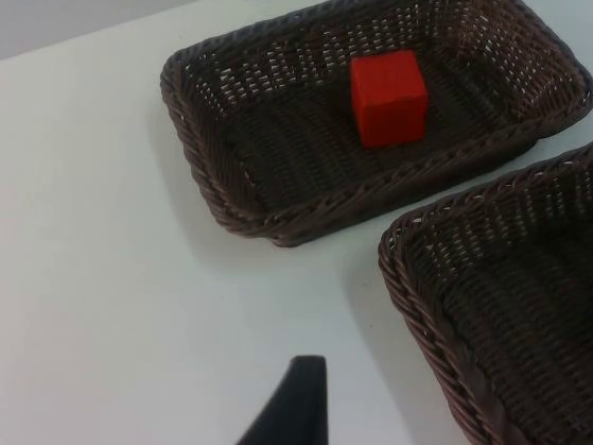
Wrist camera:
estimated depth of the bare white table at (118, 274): 48.1cm
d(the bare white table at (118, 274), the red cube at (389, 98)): 23.7cm
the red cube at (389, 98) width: 5.8cm
